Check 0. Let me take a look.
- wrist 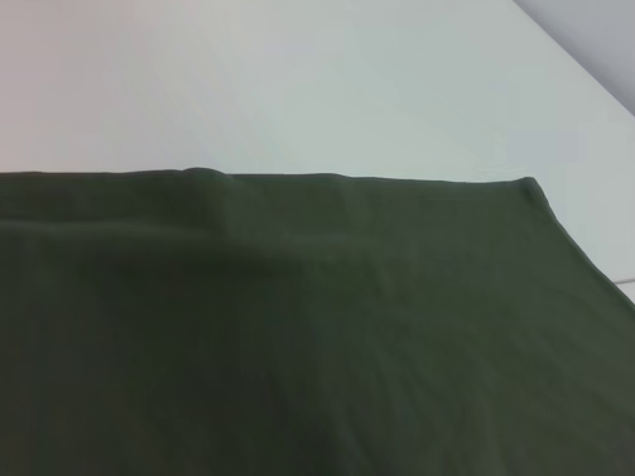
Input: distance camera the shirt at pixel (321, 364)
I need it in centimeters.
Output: 39.1cm
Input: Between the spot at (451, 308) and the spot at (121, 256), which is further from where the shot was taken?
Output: the spot at (451, 308)
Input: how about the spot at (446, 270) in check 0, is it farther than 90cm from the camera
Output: no
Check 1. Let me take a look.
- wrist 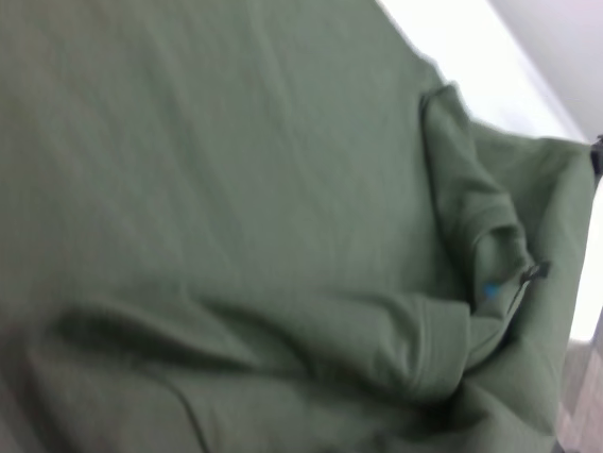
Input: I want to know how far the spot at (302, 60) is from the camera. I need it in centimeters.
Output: 43.2cm
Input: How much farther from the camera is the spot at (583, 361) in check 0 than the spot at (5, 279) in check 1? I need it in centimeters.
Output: 26.9cm
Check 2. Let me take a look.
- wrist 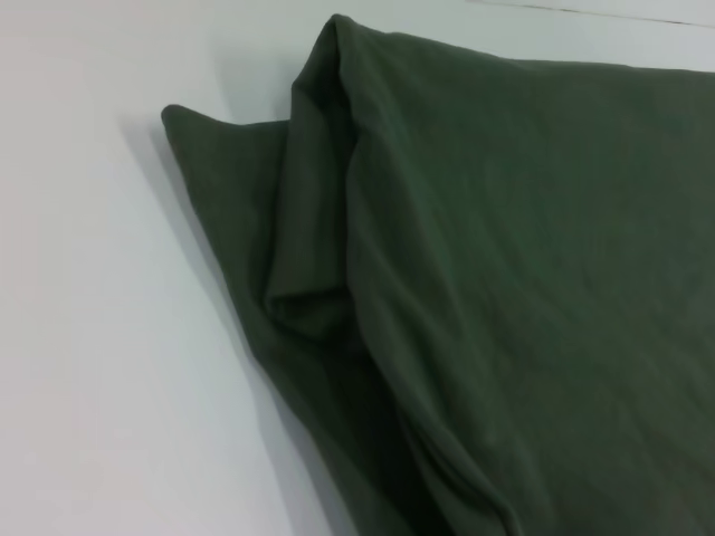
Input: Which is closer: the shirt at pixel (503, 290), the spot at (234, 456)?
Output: the spot at (234, 456)
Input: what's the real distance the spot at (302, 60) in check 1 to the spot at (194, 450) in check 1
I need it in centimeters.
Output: 28.1cm
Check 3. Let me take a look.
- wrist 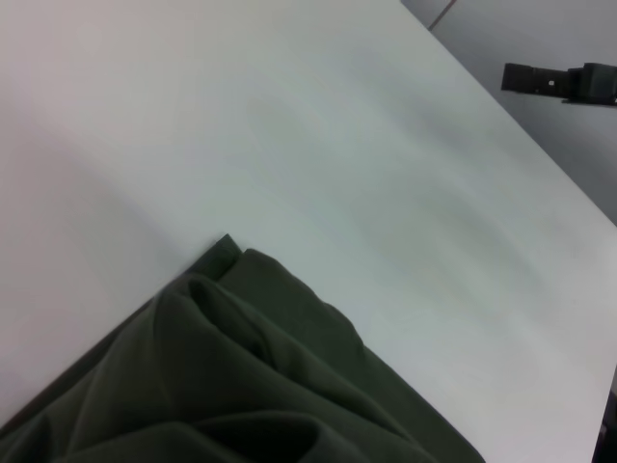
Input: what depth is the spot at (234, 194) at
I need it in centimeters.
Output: 44.6cm
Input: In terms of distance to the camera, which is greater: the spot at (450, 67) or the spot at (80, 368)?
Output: the spot at (450, 67)
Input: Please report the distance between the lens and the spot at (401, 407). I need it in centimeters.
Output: 42.3cm
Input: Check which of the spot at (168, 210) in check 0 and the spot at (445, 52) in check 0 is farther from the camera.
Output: the spot at (445, 52) in check 0
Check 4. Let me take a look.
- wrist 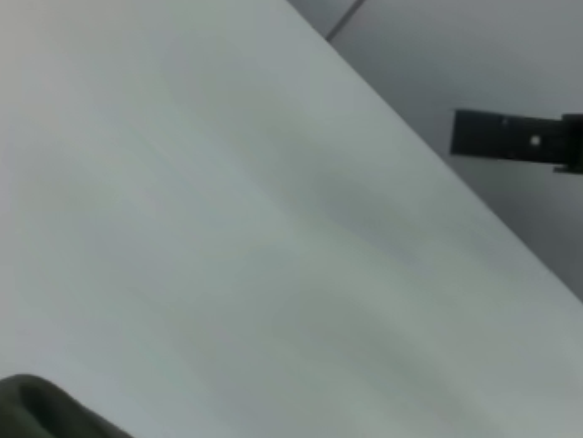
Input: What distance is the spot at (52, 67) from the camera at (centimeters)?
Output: 55.3cm
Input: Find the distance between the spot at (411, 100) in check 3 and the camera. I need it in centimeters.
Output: 63.6cm
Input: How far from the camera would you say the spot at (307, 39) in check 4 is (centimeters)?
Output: 74.9cm
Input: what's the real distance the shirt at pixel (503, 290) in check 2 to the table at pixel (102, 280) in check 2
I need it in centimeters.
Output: 15.0cm
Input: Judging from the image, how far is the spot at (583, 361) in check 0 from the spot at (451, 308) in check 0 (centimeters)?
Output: 9.5cm
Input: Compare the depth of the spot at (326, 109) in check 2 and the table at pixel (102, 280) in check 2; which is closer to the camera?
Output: the table at pixel (102, 280) in check 2
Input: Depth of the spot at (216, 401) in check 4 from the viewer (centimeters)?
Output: 47.2cm
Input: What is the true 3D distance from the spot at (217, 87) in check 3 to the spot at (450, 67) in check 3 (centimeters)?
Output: 34.3cm
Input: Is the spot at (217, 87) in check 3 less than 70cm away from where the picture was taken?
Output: yes
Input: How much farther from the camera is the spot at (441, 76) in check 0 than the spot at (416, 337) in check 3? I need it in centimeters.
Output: 26.7cm
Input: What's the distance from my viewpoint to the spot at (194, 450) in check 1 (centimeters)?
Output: 22.9cm
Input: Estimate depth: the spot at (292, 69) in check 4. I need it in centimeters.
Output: 70.8cm
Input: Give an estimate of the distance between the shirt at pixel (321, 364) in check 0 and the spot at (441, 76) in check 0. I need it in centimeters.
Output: 42.1cm
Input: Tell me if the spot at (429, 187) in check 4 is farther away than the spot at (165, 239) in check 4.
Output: yes
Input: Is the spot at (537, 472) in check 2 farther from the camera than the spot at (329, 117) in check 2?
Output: no
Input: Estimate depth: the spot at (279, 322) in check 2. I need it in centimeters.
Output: 23.1cm
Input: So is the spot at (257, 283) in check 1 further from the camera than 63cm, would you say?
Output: no
